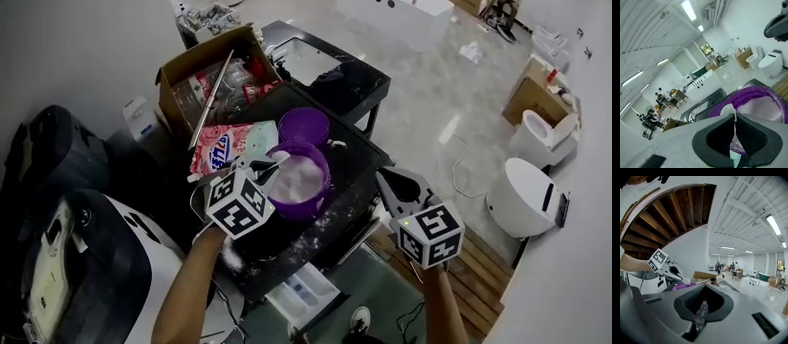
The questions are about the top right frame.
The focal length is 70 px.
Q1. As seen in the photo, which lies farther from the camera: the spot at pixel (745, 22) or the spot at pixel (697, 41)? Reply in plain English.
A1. I think the spot at pixel (697, 41).

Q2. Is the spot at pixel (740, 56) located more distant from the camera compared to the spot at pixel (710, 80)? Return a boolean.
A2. False

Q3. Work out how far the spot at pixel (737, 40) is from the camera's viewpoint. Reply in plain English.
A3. 3.11 m or so.

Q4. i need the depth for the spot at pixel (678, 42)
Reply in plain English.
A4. 4.16 m, roughly.

